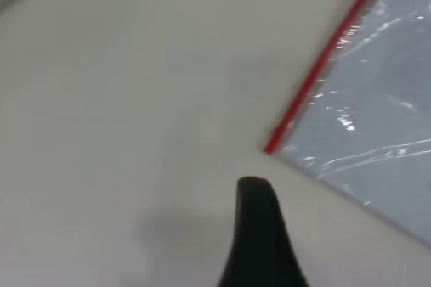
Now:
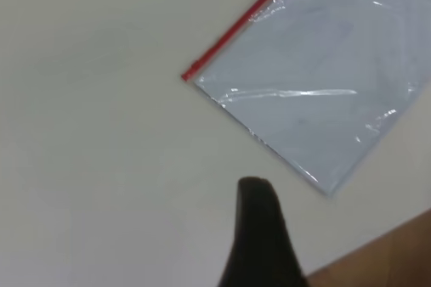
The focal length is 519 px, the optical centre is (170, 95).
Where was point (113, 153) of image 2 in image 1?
[198, 267]
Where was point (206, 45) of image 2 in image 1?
[285, 100]
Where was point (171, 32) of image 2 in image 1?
[236, 91]
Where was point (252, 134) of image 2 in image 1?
[370, 213]
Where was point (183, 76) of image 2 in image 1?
[263, 150]
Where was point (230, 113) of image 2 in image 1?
[335, 186]
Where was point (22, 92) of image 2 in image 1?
[69, 204]
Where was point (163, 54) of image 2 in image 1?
[233, 123]
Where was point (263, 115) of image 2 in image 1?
[379, 185]
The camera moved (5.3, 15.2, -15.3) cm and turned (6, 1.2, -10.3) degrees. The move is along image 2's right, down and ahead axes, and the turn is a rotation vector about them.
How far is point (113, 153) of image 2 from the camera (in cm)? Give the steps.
Same point in image 1: (198, 267)
Lens distortion: small
With the camera's turn undone = (198, 267) rotated by (-6, -1.2, 10.3) degrees = (151, 331)
Disparity in y = 331 - 153 = 178 px
Pixels from centre = 331 - 95 = 236 px
Depth = (focal length × move down - pixels from centre × move ahead) / disparity = (519 × 15.2 - 236 × (-15.3)) / 178 = (7888.8 - (-3610.8)) / 178 = 11499.6 / 178 = 64.6 cm
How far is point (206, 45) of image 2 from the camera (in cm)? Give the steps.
Same point in image 1: (285, 100)
Lens distortion: small
With the camera's turn undone = (285, 100) rotated by (-6, -1.2, 10.3) degrees = (267, 174)
Disparity in y = 174 - 45 = 129 px
Pixels from centre = 174 - 95 = 79 px
Depth = (focal length × move down - pixels from centre × move ahead) / disparity = (519 × 15.2 - 79 × (-15.3)) / 129 = (7888.8 - (-1208.7)) / 129 = 9097.5 / 129 = 70.5 cm
